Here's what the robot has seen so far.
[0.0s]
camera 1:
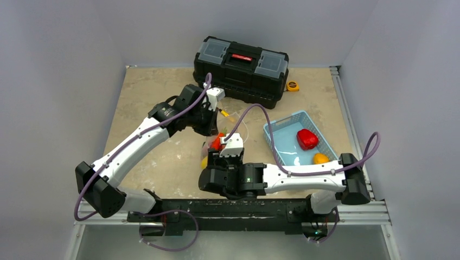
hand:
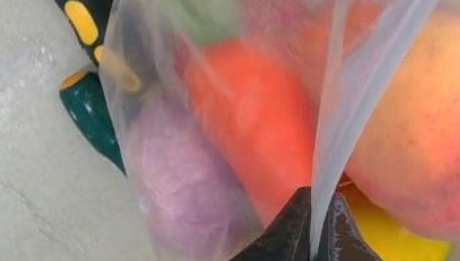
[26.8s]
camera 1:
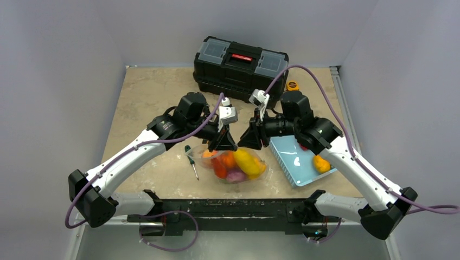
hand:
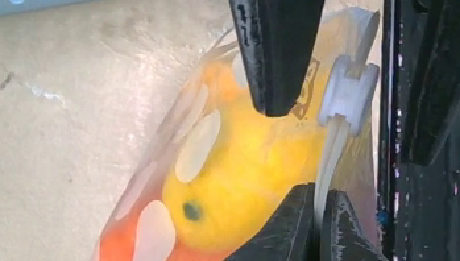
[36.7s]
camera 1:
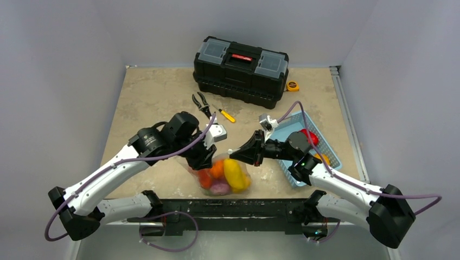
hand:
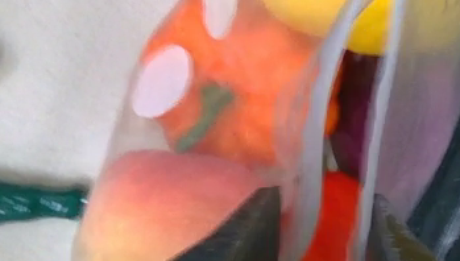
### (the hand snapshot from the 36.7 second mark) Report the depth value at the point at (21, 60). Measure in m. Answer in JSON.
{"value_m": 0.346}

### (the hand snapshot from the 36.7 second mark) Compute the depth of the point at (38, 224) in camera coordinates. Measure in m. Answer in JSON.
{"value_m": 0.361}

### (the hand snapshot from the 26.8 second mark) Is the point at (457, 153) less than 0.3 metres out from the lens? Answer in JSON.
{"value": false}

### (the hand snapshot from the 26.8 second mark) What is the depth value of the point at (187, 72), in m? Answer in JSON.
{"value_m": 0.411}

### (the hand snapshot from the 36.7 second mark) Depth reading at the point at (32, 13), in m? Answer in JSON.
{"value_m": 0.342}

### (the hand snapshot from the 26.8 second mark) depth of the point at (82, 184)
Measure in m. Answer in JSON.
{"value_m": 0.387}

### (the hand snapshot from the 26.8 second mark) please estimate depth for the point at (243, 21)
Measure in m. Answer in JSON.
{"value_m": 0.101}

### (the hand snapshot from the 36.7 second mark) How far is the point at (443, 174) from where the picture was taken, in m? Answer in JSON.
{"value_m": 0.352}

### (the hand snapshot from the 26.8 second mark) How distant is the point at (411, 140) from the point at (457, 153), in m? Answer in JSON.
{"value_m": 0.341}

